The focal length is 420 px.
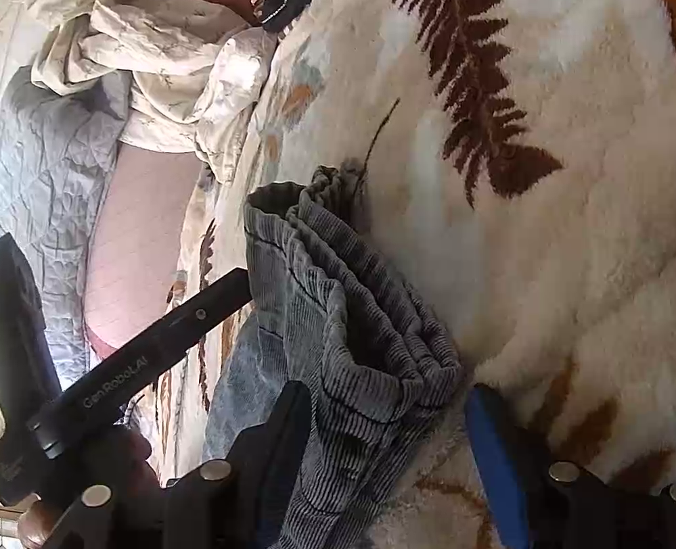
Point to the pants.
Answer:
(348,318)

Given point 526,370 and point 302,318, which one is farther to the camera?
point 302,318

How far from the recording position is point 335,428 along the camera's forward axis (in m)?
0.117

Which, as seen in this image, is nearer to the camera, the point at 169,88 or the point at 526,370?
the point at 526,370

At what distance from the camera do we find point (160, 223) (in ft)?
2.010

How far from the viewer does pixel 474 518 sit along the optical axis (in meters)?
0.106

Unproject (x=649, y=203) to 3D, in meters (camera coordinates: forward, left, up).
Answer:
(0.071, -0.067, 0.016)

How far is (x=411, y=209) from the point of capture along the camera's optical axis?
16.2cm

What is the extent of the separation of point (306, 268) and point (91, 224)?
24.45 inches

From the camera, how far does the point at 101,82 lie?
50.8cm

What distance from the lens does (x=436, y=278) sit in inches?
5.54

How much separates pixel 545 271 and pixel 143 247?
2.160 feet

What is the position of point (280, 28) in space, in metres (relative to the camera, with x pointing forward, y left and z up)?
(0.379, 0.067, 0.258)

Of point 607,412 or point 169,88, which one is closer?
point 607,412

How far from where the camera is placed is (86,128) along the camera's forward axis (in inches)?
19.71

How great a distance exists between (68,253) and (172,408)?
1.067 ft

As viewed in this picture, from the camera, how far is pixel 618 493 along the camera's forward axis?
61 mm

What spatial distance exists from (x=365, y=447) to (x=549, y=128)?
10.9cm
